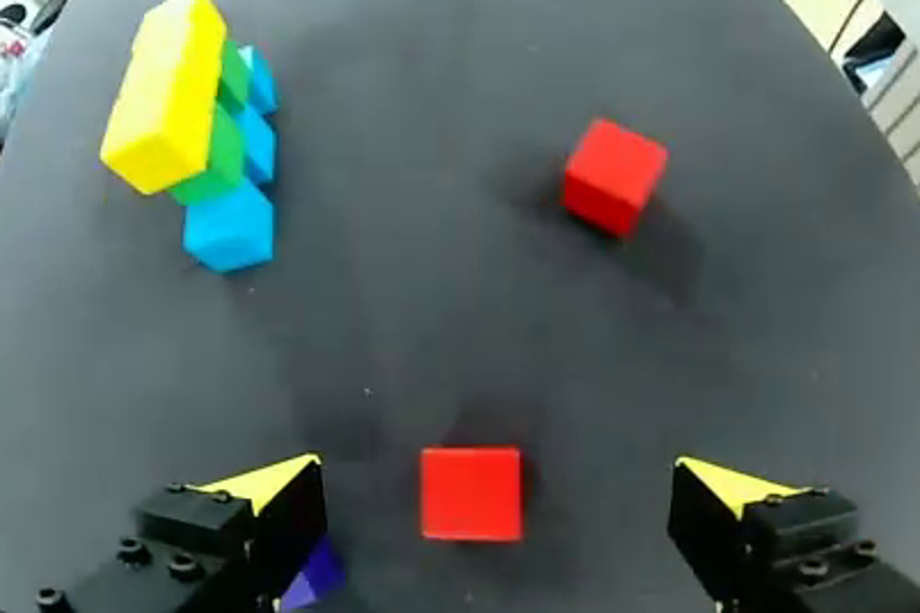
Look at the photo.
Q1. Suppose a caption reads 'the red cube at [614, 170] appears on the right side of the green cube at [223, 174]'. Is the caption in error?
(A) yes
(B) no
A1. B

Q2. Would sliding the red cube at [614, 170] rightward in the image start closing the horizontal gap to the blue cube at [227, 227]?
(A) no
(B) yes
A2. A

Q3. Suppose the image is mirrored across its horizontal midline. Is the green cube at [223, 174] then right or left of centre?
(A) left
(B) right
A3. A

